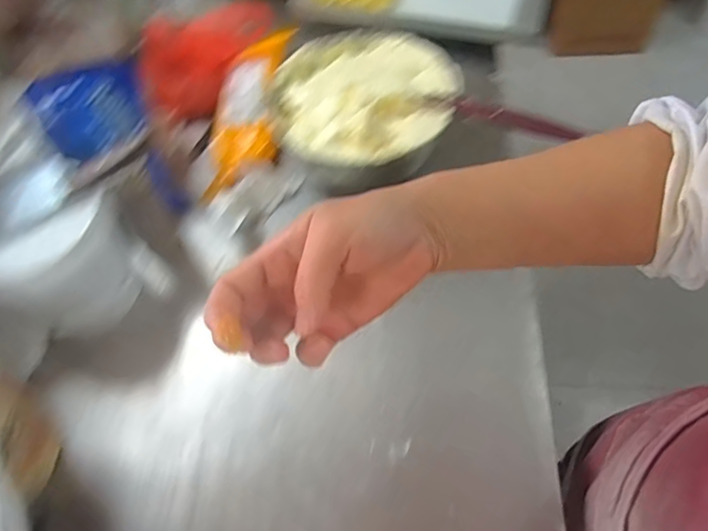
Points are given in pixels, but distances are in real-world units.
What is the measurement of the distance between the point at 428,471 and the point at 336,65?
1.864ft

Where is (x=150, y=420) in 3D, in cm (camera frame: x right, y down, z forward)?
(-23.8, 18.2, 61.9)

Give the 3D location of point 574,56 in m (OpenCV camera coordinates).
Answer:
(0.774, -0.733, 1.881)

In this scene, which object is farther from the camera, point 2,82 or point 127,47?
point 127,47

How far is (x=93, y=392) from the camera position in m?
0.643

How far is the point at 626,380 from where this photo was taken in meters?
1.260

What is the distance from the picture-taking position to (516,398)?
1.969ft

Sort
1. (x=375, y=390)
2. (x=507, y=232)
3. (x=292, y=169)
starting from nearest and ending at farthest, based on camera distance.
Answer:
(x=507, y=232), (x=375, y=390), (x=292, y=169)

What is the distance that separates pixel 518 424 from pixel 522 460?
1.52 inches

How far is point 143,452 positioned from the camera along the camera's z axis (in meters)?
0.601

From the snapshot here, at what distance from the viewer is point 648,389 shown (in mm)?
1243

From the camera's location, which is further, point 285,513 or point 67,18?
point 67,18

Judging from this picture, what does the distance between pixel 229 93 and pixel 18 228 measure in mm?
392

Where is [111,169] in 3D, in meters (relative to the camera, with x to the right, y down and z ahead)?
(-0.282, -0.112, 0.630)

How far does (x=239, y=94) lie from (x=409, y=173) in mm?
305

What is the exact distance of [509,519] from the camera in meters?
0.533

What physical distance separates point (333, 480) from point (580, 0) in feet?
6.136

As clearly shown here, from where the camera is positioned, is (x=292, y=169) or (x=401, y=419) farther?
(x=292, y=169)

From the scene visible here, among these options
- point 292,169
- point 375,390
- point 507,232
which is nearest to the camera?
point 507,232

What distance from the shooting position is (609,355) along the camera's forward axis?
127.0 centimetres

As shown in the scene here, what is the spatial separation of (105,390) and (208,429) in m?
0.146

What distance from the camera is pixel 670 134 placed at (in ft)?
1.034

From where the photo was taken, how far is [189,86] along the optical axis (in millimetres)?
875
